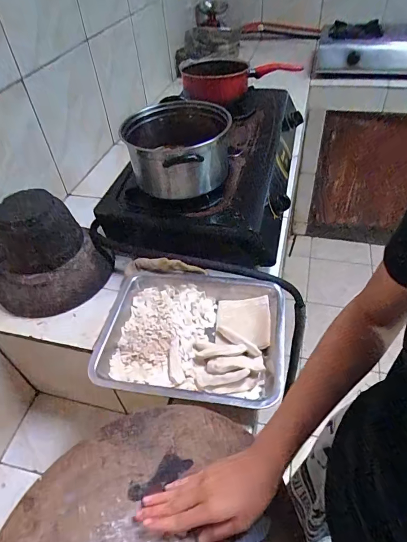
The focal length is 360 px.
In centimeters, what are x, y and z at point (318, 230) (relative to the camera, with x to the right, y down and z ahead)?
(64.8, -22.8, 201.4)

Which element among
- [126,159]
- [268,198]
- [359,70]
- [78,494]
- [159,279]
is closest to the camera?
[78,494]

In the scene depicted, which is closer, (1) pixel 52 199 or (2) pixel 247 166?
(1) pixel 52 199

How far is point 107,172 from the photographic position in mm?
1090

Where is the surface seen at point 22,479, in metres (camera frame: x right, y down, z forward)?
(-0.390, 0.449, 0.770)

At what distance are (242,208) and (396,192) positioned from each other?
1.357m

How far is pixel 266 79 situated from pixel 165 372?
3.044ft

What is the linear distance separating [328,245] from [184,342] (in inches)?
62.81

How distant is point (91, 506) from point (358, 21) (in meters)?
2.200

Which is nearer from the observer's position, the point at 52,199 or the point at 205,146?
the point at 205,146

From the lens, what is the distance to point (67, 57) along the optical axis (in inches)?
39.25

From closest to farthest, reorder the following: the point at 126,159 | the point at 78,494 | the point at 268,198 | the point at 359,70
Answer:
the point at 78,494
the point at 268,198
the point at 126,159
the point at 359,70

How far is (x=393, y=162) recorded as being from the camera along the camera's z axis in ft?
5.501

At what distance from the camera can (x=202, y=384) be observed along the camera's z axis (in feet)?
1.863

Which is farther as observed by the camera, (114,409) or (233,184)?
(114,409)

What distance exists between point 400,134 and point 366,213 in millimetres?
407

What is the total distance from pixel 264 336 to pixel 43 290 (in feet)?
1.390

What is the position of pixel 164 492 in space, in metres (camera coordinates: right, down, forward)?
(-0.046, 0.258, 0.415)

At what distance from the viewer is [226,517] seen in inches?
14.44

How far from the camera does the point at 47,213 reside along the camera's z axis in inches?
27.08

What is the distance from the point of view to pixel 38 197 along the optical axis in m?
0.685

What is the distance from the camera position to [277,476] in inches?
14.98

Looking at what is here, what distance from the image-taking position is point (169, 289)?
693 mm
